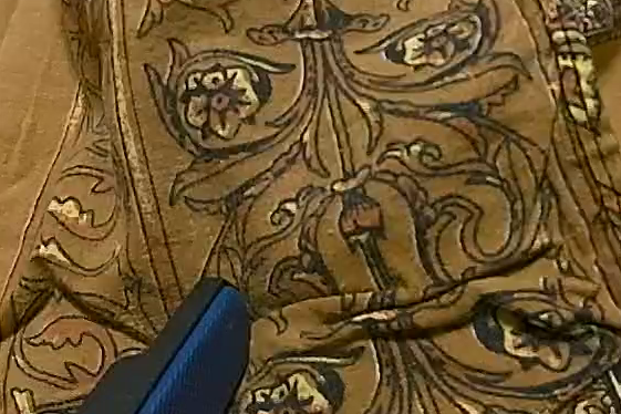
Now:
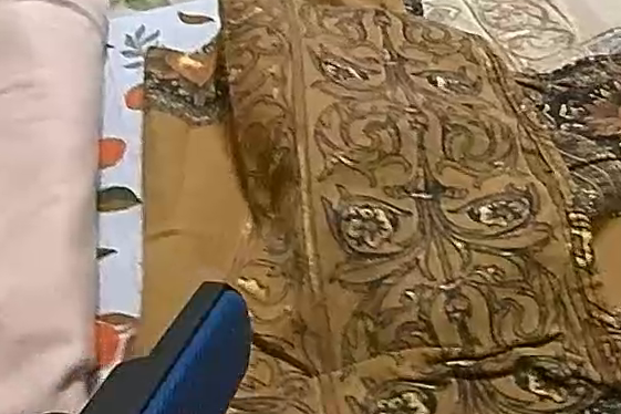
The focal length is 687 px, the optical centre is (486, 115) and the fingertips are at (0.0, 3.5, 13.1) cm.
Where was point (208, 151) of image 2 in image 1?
[37, 11]
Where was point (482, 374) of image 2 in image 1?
[417, 331]
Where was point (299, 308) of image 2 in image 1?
[129, 249]
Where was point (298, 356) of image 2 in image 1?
[138, 327]
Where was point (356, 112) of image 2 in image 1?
out of view
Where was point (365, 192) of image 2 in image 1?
[216, 43]
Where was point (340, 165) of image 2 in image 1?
[173, 5]
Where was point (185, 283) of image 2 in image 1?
out of view
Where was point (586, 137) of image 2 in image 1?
out of view
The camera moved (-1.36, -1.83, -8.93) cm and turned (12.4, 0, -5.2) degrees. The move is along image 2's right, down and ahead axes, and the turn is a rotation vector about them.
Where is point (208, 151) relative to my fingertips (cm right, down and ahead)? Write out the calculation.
In image 1: (37, 11)
Lens distortion: too large to triangulate
Depth ~ 24.8 cm
Right of the camera ~ -10.7 cm
Down from the camera ~ 1.4 cm
From the fingertips = (right, down, depth) - fingertips = (-10.7, 1.4, 24.8) - (0.0, 3.5, 13.1) = (-10.7, -2.1, 11.7) cm
Would closing now pinch that exact spot? no
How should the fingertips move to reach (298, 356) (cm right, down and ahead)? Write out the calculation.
In image 1: (138, 327)
Lens distortion: too large to triangulate
Depth ~ 18.4 cm
Right of the camera ~ -5.4 cm
Down from the camera ~ 7.0 cm
From the fingertips = (right, down, depth) - fingertips = (-5.4, 7.0, 18.4) - (0.0, 3.5, 13.1) = (-5.4, 3.5, 5.3) cm
Would closing now pinch that exact spot? no
